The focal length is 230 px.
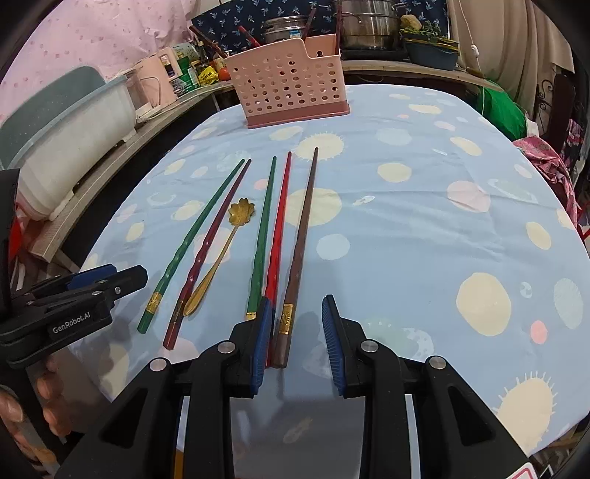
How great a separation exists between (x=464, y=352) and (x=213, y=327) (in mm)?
165

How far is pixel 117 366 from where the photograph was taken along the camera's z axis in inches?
5.29

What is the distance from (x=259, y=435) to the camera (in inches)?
3.75

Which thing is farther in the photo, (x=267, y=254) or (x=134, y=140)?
(x=134, y=140)

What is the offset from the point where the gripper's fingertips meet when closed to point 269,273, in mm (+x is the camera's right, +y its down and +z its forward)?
(-20, -18, 31)

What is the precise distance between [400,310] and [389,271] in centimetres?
2.8

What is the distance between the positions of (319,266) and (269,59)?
1.060 ft

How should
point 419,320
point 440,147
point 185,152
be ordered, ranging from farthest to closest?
1. point 185,152
2. point 440,147
3. point 419,320

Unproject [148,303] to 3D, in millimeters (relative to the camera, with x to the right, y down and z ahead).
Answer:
(-131, 49, 166)

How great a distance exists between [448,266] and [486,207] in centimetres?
8.5

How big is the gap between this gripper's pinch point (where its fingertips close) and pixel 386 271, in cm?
6.4

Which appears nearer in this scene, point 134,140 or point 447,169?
point 447,169

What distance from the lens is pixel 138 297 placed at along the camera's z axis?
7.01 inches

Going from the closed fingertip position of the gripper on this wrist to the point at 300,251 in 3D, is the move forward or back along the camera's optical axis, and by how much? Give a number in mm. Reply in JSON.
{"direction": "forward", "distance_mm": 40}

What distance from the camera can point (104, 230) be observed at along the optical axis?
0.288 meters

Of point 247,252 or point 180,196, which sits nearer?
point 247,252

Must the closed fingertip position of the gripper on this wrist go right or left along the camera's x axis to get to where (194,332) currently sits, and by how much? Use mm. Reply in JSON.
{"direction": "left", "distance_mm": 75}

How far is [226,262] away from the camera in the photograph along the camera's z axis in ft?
0.593

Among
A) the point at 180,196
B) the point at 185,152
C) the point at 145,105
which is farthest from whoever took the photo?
the point at 145,105

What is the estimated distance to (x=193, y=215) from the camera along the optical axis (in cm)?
23.4

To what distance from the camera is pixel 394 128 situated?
26.4cm

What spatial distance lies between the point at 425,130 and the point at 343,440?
1.139 feet

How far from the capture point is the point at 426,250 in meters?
0.146

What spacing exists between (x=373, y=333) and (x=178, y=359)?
134 mm

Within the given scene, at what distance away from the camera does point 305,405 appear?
0.104 m

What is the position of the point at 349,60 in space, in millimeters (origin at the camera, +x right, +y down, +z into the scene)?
(212, -748, 667)

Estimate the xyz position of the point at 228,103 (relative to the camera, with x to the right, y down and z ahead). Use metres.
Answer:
(-0.292, -0.613, 0.803)
